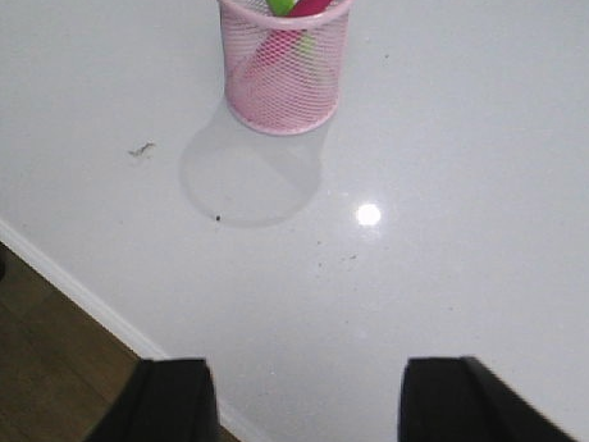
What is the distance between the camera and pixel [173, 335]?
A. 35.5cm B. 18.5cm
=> A.
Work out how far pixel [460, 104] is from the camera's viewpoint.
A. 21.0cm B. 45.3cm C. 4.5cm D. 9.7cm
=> B.
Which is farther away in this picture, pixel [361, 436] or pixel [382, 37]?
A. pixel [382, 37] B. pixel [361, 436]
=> A.
